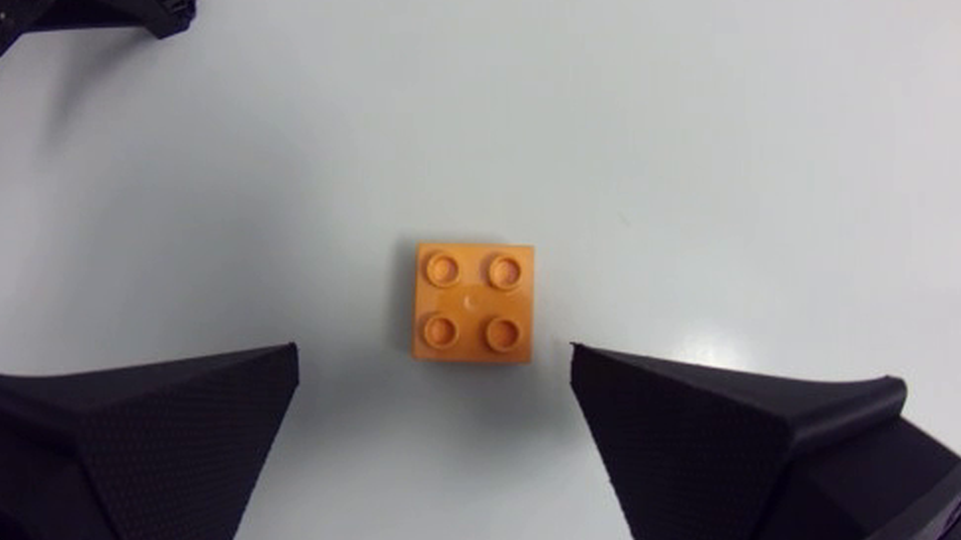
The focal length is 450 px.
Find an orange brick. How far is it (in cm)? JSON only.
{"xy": [473, 303], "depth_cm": 11.7}
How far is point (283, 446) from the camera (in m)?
0.133
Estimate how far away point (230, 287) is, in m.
0.144
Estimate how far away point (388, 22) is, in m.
0.159
